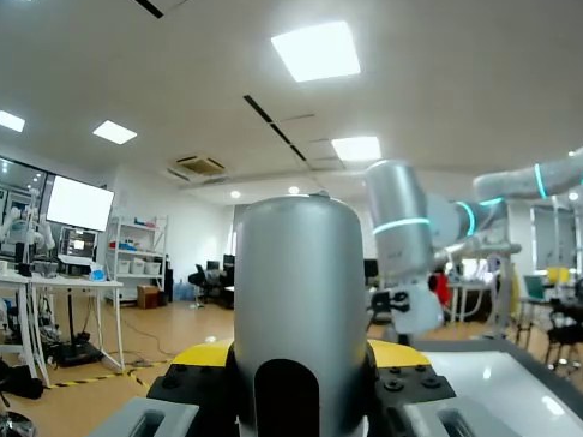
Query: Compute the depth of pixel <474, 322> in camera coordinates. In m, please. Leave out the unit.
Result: 3.32
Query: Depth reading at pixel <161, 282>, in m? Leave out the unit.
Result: 4.47
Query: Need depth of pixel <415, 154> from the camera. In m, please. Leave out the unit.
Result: 3.28
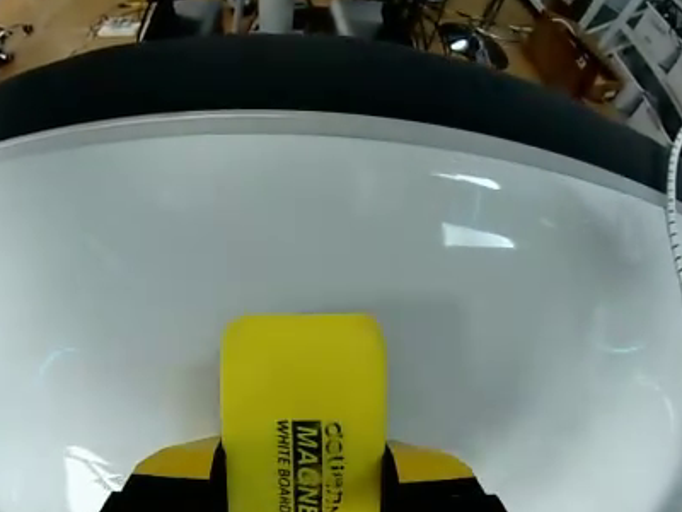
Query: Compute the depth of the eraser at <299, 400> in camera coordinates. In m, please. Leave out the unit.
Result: 0.09
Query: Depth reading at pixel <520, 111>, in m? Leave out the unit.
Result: 0.20
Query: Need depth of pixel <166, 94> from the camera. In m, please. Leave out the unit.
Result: 0.16
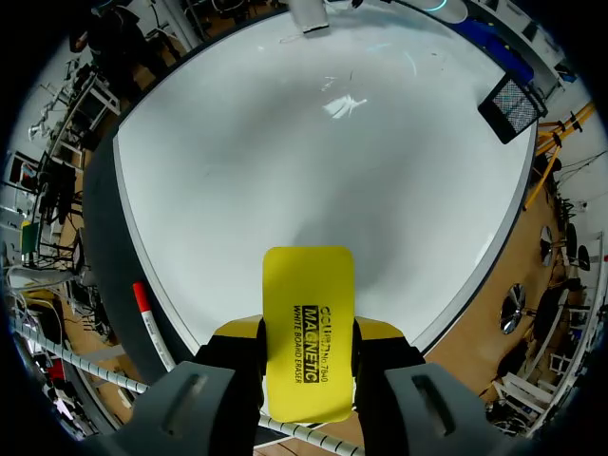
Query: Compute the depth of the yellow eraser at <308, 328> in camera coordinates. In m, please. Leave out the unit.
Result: 0.09
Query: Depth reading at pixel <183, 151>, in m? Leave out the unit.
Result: 0.19
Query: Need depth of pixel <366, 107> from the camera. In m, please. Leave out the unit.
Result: 0.18
